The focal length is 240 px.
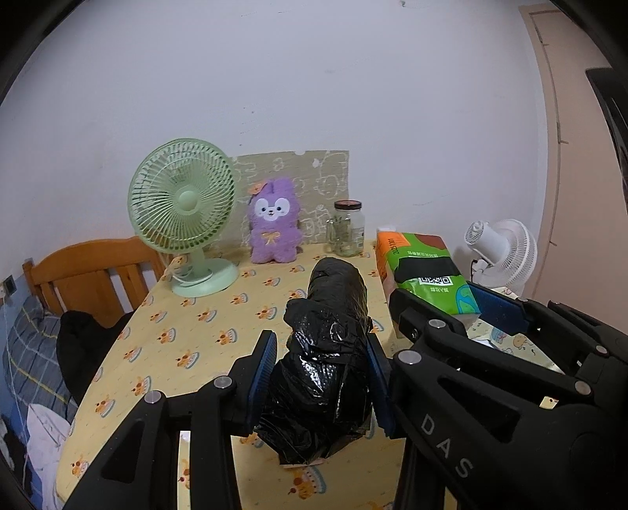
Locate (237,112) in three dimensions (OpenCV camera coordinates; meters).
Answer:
(-0.213, -0.437, 0.519)

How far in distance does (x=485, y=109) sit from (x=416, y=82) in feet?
1.06

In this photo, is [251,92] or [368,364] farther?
[251,92]

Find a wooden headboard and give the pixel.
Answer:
(84,275)

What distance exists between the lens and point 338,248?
635 millimetres

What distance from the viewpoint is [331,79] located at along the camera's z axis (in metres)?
0.51

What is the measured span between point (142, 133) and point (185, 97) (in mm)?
166

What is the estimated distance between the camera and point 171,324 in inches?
15.13

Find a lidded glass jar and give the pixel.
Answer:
(347, 228)

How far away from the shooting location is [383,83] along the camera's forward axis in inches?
20.88

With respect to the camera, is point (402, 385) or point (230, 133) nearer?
point (402, 385)

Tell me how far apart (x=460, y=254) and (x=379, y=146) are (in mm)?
526

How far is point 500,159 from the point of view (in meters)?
0.67

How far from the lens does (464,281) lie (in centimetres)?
12.9

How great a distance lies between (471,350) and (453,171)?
0.84 metres

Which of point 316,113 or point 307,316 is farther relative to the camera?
point 316,113

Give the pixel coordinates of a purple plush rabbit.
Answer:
[273, 222]

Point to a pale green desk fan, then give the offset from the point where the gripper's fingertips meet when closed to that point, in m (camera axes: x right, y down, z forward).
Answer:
(185, 208), offset (-0.222, -0.147, 0.225)

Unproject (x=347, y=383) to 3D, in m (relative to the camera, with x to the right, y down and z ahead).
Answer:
(0.011, 0.039, 0.081)

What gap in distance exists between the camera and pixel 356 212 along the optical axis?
1.925 ft

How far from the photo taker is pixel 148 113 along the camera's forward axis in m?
0.45
